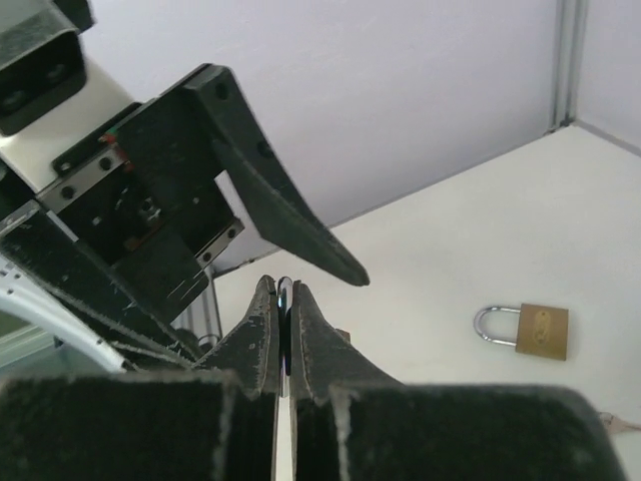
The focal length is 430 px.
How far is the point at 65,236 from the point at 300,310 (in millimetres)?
107

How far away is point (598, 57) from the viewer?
2.392 ft

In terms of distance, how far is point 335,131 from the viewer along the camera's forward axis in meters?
0.74

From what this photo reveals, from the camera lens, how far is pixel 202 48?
605 mm

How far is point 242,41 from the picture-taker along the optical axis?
619 mm

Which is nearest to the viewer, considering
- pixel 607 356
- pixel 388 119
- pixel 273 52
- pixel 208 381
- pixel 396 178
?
pixel 208 381

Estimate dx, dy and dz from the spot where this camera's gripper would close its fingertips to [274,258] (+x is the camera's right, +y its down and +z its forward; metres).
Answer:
(-0.069, 0.014, 0.604)

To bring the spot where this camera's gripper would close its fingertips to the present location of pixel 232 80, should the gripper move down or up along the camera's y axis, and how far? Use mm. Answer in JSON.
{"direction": "up", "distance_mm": 90}

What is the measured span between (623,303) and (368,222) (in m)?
0.37

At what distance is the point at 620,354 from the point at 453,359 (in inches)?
6.76

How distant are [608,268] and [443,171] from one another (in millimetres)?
357

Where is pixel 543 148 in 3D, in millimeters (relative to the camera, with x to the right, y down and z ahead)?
(385, -159, 773)

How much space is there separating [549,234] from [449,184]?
19.4 centimetres

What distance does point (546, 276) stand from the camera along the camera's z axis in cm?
58.2

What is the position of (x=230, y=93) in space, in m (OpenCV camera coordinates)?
(-0.041, -0.067, 0.195)

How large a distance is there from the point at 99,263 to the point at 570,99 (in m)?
0.88

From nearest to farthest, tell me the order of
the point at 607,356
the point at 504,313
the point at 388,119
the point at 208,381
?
the point at 208,381 < the point at 607,356 < the point at 504,313 < the point at 388,119

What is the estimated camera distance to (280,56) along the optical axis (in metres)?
0.64

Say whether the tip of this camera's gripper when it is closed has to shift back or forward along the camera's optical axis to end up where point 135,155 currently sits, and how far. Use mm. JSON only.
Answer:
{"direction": "forward", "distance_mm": 36}

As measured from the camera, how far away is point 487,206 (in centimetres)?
70.5

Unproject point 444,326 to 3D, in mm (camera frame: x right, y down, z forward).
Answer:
(158, 110, 568)

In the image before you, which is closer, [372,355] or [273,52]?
[372,355]

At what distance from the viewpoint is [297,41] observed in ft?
2.10

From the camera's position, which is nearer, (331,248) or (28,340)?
(331,248)

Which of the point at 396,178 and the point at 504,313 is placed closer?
the point at 504,313

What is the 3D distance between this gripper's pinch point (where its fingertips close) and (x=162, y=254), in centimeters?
9.2

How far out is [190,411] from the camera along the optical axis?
3.2 cm
